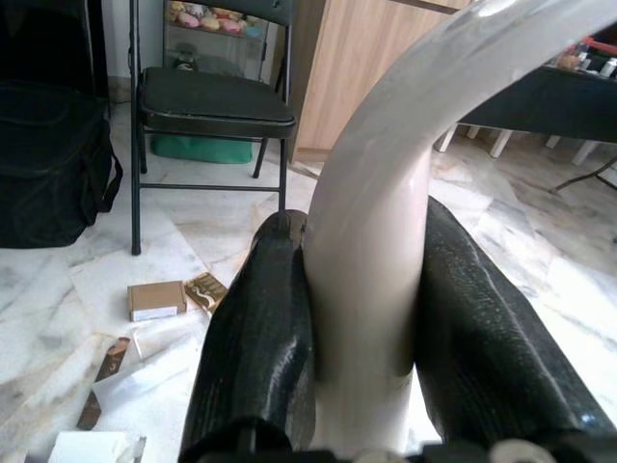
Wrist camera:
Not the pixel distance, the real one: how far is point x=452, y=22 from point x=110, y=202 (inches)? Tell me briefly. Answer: A straight line from point x=452, y=22 to point x=110, y=202 would be 49 inches long.
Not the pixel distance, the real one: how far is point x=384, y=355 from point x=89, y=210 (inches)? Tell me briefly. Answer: A straight line from point x=384, y=355 to point x=89, y=210 would be 45 inches long.
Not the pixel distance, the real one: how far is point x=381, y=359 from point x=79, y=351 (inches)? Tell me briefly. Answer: A straight line from point x=381, y=359 to point x=79, y=351 would be 36 inches long.
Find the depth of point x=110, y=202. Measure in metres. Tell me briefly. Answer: Point x=110, y=202 appears at a camera distance of 1.15 metres.
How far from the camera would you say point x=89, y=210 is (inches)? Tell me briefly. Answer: The distance between the lens and point x=89, y=210 is 40 inches.
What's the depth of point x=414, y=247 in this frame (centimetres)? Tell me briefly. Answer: The estimated depth of point x=414, y=247 from the camera is 6 centimetres.
